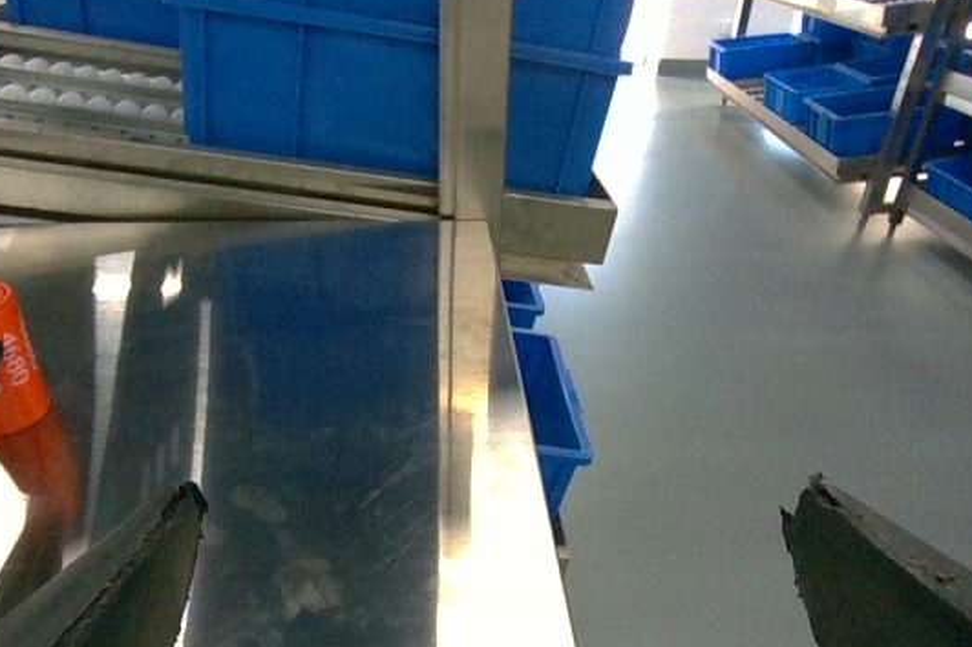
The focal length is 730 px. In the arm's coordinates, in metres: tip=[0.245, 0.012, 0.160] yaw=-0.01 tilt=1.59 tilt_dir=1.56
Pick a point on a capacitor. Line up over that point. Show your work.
Capacitor: at (13, 397)
Spot straight below the gripper: below the picture
Offset right in the picture ~ -0.260 m
Offset up in the picture ~ 0.285 m
Picture right, in the arm's axes = (cos(yaw), sin(yaw)) = (cos(-0.01), sin(-0.01)) = (1.000, -0.010)
Picture up, in the arm's axes = (-sin(yaw), cos(yaw)) = (0.010, 1.000)
Move = offset right * picture right + offset up * picture up = -0.260 * (1.000, -0.010) + 0.285 * (0.010, 1.000) = (-0.257, 0.288) m
Target = tip + move = (0.245, 0.012) + (-0.257, 0.288) = (-0.012, 0.300) m
Distance to move = sqrt((-0.257)**2 + 0.288**2) = 0.386 m
Lined up already (within 0.02 m)? 0.386 >= 0.02, so no
